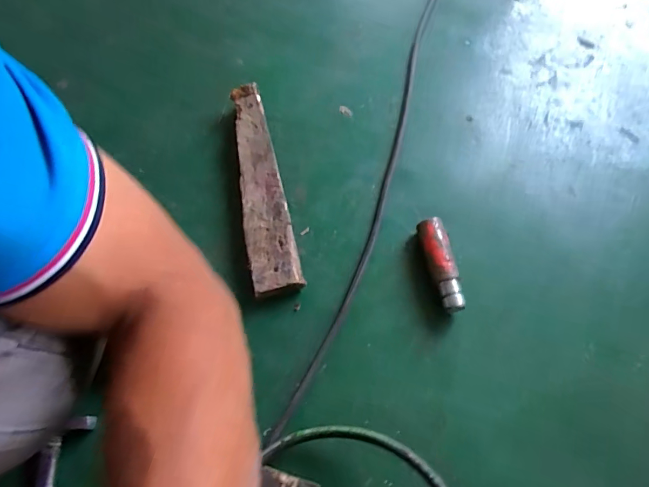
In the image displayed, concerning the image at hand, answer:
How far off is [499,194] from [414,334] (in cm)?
30.1

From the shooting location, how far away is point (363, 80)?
0.805 m

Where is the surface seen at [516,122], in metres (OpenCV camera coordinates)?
(0.361, -0.227, 0.766)

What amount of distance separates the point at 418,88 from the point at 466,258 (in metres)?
0.362

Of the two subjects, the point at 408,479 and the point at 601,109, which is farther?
the point at 601,109

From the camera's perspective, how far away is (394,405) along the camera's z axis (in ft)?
1.790

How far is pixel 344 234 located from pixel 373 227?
0.048 meters

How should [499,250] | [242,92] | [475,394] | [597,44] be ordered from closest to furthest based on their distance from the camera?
[475,394]
[499,250]
[242,92]
[597,44]

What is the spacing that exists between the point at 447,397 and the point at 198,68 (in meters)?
0.743

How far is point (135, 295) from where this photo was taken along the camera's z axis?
214mm

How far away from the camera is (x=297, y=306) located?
1.995ft

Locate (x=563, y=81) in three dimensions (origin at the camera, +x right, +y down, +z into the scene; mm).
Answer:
(473, -321, 808)

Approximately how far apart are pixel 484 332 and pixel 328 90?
0.526 metres

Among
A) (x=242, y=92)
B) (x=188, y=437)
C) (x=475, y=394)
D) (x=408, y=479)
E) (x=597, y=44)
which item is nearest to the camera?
(x=188, y=437)

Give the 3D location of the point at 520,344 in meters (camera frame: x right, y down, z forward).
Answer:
(0.279, 0.144, 0.582)

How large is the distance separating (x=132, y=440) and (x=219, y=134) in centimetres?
63.7

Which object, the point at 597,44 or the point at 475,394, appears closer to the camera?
the point at 475,394

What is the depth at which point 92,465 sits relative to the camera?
513mm

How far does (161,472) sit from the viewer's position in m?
0.168

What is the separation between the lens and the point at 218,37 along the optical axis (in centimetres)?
84.5

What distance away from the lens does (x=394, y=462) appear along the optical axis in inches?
20.31

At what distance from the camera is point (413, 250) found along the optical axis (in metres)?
0.640

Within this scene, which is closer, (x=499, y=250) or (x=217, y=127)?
(x=499, y=250)
